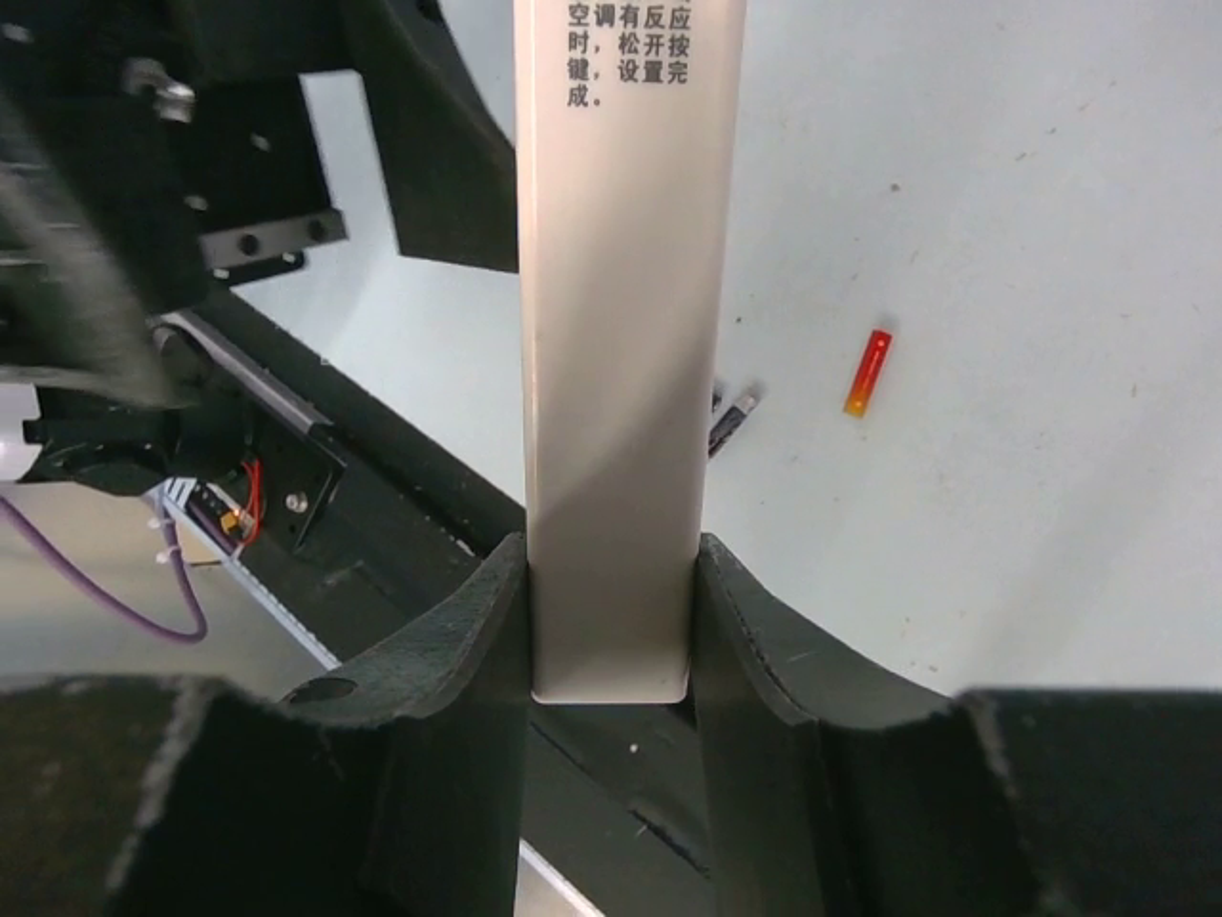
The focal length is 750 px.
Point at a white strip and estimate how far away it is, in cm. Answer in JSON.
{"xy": [625, 100], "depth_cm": 9.5}
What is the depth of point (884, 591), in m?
0.363
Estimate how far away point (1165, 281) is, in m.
0.321
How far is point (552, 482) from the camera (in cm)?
11.7
